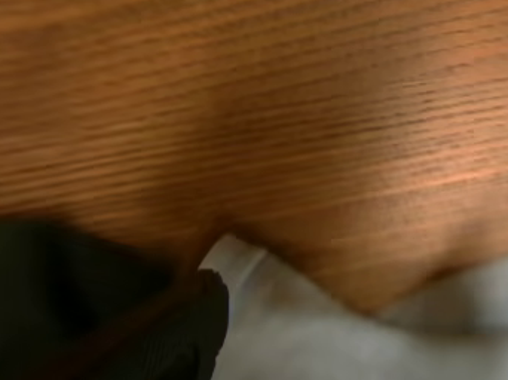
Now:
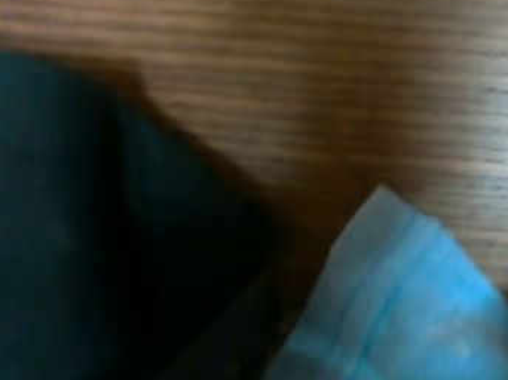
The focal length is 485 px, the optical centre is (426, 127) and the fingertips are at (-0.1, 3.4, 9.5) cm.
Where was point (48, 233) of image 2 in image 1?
[21, 312]
